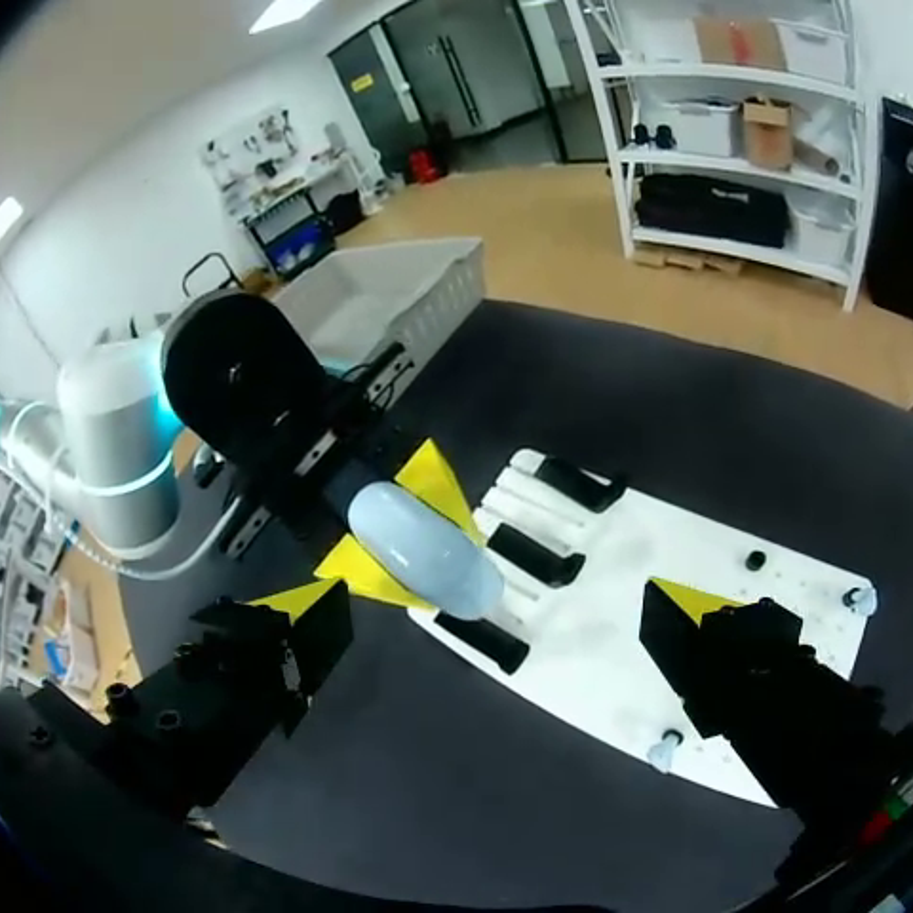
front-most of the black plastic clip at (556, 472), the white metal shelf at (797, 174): the black plastic clip
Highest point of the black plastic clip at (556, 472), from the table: 0.03m
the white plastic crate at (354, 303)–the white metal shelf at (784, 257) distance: 1.75m
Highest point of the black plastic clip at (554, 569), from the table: 0.04m
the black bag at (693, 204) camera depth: 1.47m
